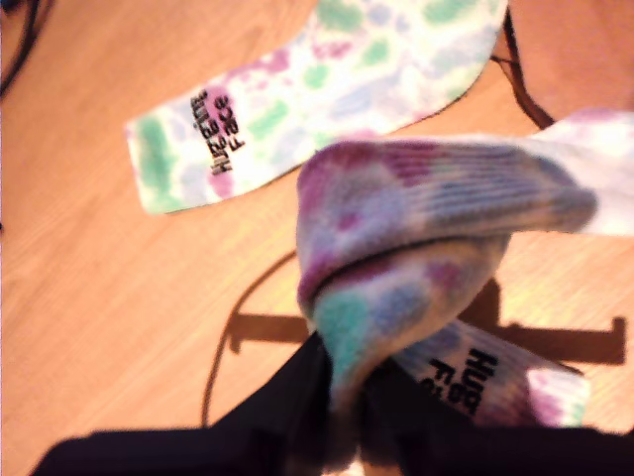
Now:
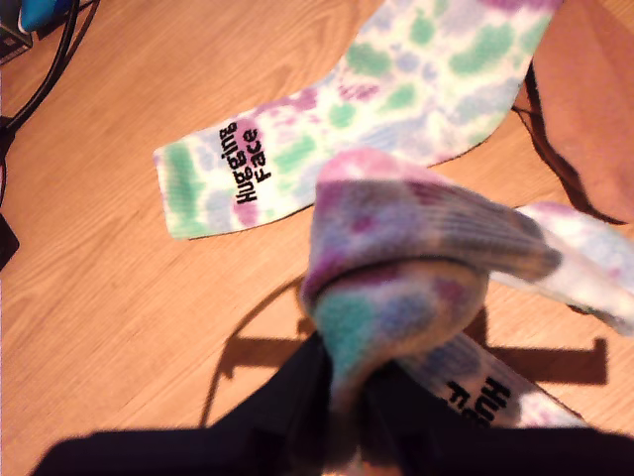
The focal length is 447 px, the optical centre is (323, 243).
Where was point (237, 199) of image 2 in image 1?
[212, 170]
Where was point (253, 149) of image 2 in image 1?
[224, 116]
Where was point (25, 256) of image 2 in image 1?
[8, 238]
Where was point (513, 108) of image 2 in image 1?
[493, 58]
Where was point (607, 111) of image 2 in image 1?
[589, 56]
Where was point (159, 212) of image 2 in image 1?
[135, 188]
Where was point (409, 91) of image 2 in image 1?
[383, 46]
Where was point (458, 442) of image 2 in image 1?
on the gripper
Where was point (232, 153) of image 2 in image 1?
[204, 122]
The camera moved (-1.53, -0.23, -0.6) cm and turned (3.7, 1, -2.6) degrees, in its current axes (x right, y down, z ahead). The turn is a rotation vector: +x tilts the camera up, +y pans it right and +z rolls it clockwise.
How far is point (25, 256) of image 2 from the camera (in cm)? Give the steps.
In image 1: (8, 238)
Lens distortion: small
Without the rotation = (8, 238) rotated by (-3.7, -1, 2.6) degrees = (-4, 252)
Parallax in x = -4 - 25 = -29 px
Pixels from centre = -4 - 323 = -327 px
Depth = (focal length × move right - pixels from centre × move ahead) / parallax = (447 × (-1.53) - (-327) × (-0.6)) / (-29) = (-683.91 - 196.2) / (-29) = -880.11 / (-29) = 30.3 cm
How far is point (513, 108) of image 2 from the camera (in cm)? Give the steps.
In image 1: (493, 58)
Lens distortion: small
Without the rotation = (493, 58) rotated by (-3.7, -1, 2.6) degrees = (488, 99)
Parallax in x = 488 - 513 = -25 px
Pixels from centre = 488 - 323 = 165 px
Depth = (focal length × move right - pixels from centre × move ahead) / parallax = (447 × (-1.53) - 165 × (-0.6)) / (-25) = (-683.91 - (-99)) / (-25) = -584.91 / (-25) = 23.4 cm
